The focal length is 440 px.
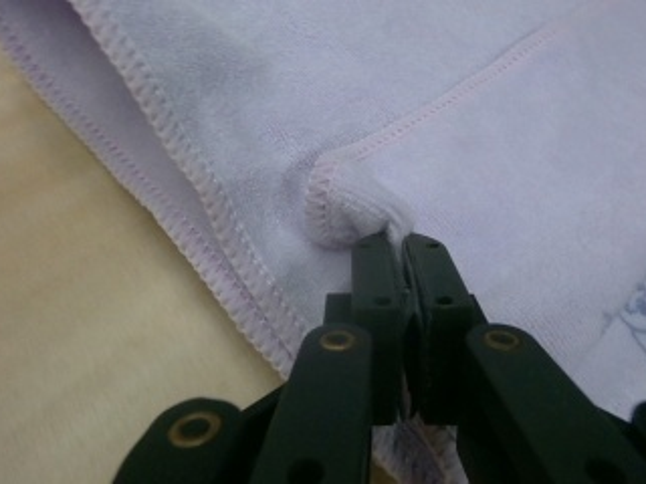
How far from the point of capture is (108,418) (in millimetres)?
96

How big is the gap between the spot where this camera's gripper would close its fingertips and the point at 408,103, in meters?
0.068

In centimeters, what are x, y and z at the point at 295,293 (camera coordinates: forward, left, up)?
(9.7, 0.6, -1.1)

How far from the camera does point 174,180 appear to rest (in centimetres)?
9.9

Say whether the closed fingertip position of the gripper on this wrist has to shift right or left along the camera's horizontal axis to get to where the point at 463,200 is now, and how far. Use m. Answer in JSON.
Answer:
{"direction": "right", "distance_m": 0.026}

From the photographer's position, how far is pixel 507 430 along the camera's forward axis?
0.054 metres

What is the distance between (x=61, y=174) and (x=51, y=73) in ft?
0.087

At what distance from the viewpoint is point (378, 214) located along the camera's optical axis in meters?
0.105

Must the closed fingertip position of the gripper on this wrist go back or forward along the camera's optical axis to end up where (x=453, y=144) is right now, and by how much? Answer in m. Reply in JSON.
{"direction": "forward", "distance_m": 0.035}

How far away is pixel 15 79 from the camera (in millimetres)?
120

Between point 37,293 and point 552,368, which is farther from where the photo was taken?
point 37,293

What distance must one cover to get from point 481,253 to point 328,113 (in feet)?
0.202

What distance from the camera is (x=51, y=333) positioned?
10.1 cm

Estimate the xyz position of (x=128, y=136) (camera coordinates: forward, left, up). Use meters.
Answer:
(0.099, 0.043, 0.023)

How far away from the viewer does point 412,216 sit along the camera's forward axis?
0.388ft

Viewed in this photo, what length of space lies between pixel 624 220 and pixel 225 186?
14.4cm

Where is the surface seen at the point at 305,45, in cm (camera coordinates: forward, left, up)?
(13.7, 0.5, 6.2)

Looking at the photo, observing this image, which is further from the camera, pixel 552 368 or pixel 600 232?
pixel 600 232

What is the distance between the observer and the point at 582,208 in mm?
152

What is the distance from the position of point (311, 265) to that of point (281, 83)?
0.188 ft

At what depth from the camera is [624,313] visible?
5.03 inches

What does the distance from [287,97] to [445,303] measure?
0.078m

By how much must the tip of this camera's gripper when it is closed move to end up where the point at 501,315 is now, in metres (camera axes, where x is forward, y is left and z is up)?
(0.001, -0.030, -0.012)

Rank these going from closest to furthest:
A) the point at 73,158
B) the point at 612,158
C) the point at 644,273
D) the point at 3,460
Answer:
1. the point at 3,460
2. the point at 73,158
3. the point at 644,273
4. the point at 612,158

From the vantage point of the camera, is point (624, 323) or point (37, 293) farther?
point (624, 323)

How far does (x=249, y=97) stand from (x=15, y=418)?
0.292 ft

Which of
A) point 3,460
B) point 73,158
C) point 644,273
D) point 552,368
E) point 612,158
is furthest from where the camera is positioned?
point 612,158
